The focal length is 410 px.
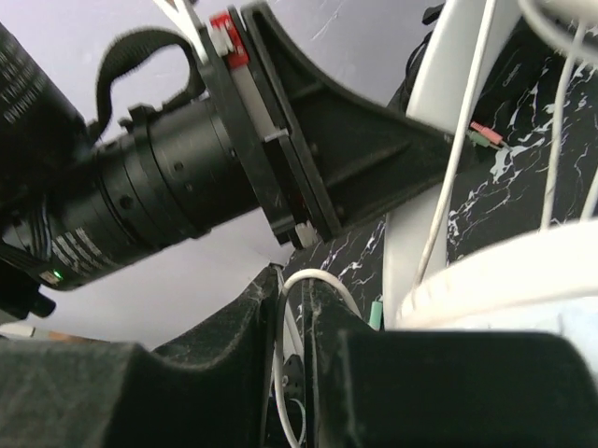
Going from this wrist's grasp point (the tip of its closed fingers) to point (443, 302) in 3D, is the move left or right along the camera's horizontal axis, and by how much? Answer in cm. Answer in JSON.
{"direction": "right", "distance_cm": 3.6}

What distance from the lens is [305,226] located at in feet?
0.541

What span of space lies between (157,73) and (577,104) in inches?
19.28

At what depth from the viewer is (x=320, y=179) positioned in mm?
166

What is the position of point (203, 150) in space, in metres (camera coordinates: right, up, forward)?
(-0.039, 0.030, 0.166)

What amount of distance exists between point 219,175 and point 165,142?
2.6cm

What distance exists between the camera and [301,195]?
17.0 cm

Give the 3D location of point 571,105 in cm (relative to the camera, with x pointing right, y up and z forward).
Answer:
(24.4, 10.6, 35.4)

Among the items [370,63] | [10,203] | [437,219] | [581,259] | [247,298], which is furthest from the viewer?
[370,63]

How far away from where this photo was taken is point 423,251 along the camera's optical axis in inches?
7.41

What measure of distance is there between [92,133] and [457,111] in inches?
6.25

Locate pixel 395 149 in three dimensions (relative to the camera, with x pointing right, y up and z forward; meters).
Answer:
(0.043, 0.033, 0.179)

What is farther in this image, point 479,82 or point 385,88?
point 385,88

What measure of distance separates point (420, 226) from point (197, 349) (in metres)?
0.142

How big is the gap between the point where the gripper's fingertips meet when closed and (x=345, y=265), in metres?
0.427

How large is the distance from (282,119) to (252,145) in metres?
0.016

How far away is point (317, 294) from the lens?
0.365 feet

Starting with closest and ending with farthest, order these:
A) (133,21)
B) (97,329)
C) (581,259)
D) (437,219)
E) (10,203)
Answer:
(581,259)
(10,203)
(437,219)
(133,21)
(97,329)

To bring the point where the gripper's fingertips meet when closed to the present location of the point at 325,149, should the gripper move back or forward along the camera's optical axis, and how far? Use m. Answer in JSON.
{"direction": "forward", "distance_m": 0.024}

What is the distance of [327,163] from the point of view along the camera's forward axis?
0.569 feet

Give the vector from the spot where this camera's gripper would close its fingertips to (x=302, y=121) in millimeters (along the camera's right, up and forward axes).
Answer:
(6, 62, 20)

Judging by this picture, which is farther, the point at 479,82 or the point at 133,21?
the point at 133,21

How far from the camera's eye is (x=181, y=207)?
6.80 inches

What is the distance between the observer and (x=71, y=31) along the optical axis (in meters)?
0.504

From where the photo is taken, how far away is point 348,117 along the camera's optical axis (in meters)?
0.174
